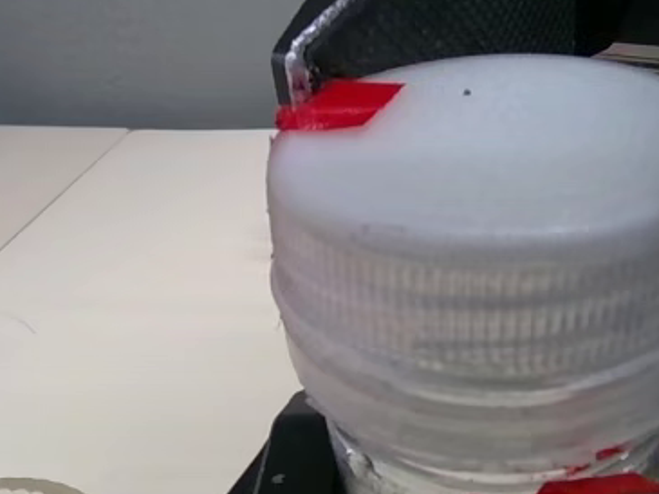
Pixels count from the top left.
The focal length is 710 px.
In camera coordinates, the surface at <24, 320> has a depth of 0.402 m.
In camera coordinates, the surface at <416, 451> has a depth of 0.054 m.
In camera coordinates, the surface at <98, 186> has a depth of 0.556 m.
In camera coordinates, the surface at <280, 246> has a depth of 0.058 m.
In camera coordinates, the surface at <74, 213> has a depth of 0.519 m.
